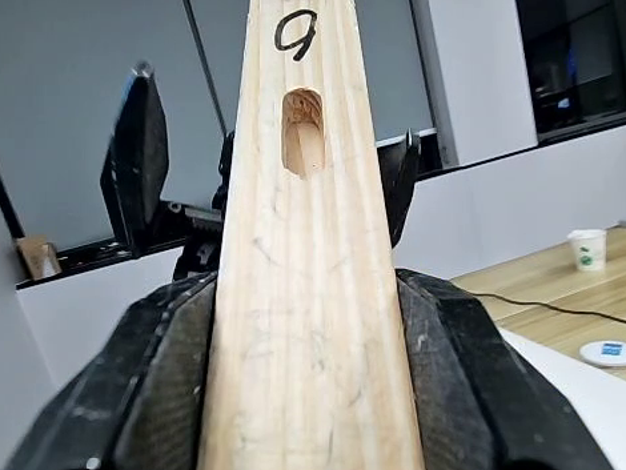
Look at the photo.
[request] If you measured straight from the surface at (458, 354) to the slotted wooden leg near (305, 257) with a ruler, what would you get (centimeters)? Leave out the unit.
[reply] 4.2
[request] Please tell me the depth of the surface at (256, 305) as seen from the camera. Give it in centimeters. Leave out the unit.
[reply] 8.5
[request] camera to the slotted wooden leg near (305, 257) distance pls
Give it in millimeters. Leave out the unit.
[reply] 92
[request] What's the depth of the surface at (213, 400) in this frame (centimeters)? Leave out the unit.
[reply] 7.3
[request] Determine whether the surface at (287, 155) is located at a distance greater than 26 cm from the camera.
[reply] no
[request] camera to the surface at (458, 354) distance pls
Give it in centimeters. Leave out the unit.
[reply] 5.9
